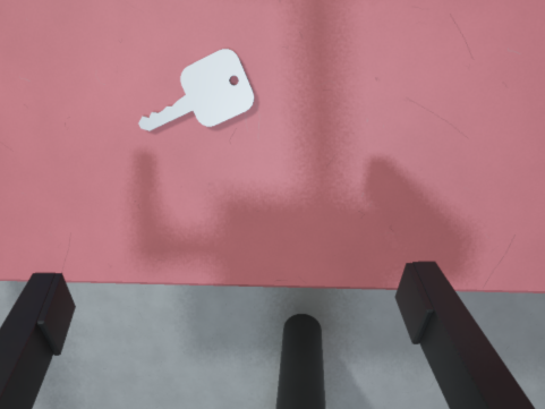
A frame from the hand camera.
- Tell me the distance between the point at 423,193 and the key at 209,92.
a) 9.7 cm b) 20.4 cm c) 4.6 cm
- a)
- Tell me if the key at 209,92 is beyond 40 cm from the camera.
a) Yes b) No
- b)
- Which is closer: the point at 20,254, the point at 345,349?
a) the point at 20,254 b) the point at 345,349
- a)
- Does the gap between the lens and the point at 316,34 exceed 8.3 cm?
a) Yes b) No
- a)
- What's nearer the camera in this picture, the point at 518,252 or the point at 467,300?
a) the point at 467,300 b) the point at 518,252
- b)
